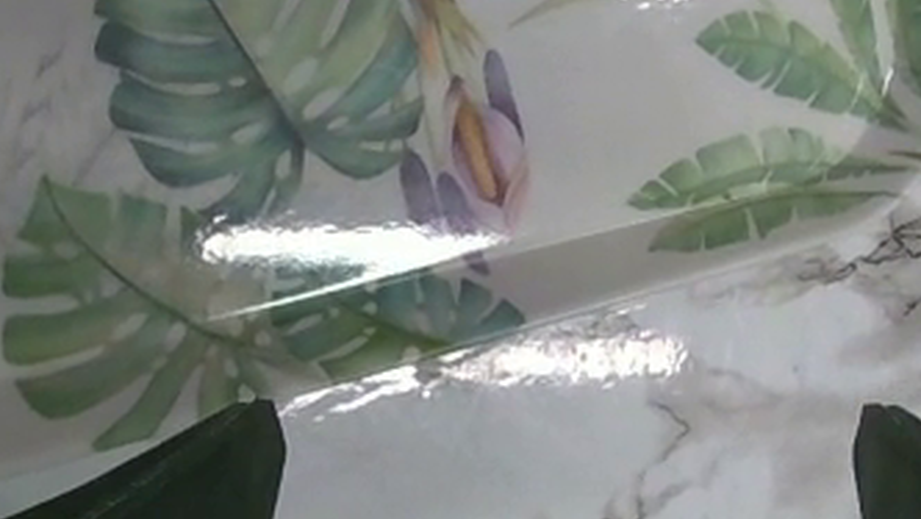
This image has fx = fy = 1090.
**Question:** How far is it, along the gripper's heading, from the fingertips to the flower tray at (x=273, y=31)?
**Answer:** Approximately 8.1 centimetres.

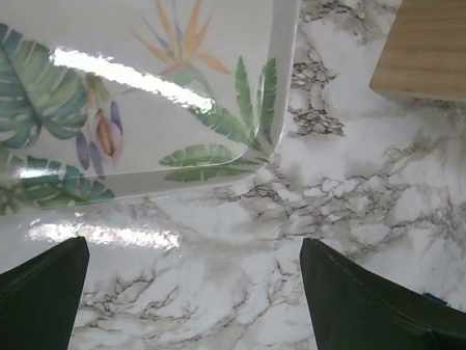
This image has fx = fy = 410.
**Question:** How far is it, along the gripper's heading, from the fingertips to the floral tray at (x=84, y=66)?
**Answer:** Approximately 11.5 centimetres.

